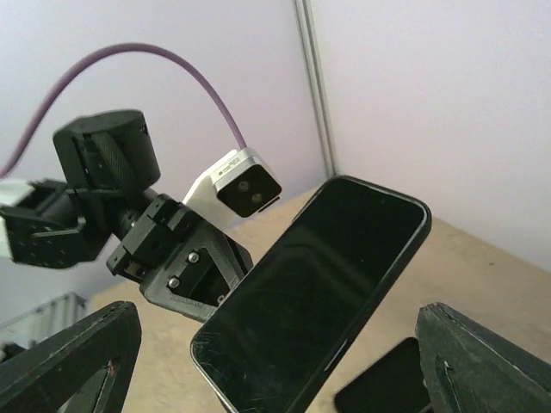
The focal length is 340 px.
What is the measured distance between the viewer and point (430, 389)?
8.8 cm

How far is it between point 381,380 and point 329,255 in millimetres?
337

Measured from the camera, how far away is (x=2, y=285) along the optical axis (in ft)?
2.33

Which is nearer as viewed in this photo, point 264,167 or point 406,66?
point 264,167

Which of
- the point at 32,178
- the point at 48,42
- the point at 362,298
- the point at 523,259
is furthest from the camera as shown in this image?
the point at 32,178

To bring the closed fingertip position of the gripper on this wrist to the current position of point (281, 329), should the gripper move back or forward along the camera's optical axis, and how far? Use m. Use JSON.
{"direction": "forward", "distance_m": 0.078}

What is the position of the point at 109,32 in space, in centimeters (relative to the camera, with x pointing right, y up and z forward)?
(-31.1, 32.4, 62.6)

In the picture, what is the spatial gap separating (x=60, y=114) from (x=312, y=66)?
1.826 ft

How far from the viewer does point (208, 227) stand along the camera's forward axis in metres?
0.24

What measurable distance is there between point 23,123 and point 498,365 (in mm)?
779

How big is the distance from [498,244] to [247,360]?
57.4 centimetres

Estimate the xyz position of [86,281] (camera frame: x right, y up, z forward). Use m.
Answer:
(-0.446, -0.182, 0.789)

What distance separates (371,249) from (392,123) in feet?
1.86

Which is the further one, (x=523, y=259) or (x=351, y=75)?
(x=351, y=75)

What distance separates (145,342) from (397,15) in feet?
2.34

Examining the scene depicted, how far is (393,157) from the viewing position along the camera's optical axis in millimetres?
727

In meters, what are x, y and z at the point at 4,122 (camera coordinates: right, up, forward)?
(-0.494, 0.150, 0.608)

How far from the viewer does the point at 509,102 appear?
459mm

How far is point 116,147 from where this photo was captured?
259 millimetres

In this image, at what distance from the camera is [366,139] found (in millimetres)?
784

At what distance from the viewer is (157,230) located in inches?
8.93

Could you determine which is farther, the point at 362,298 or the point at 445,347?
the point at 362,298

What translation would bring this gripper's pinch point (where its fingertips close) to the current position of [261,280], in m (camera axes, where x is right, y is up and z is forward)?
(-0.009, -0.011, 0.101)

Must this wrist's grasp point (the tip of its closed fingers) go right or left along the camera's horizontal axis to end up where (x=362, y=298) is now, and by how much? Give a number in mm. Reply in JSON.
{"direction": "right", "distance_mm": 43}

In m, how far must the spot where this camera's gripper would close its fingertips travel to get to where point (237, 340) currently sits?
0.10

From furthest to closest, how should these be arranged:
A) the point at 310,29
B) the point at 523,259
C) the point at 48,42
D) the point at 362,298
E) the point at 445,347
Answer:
the point at 310,29 > the point at 48,42 > the point at 523,259 > the point at 362,298 > the point at 445,347

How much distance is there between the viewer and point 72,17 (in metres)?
0.59
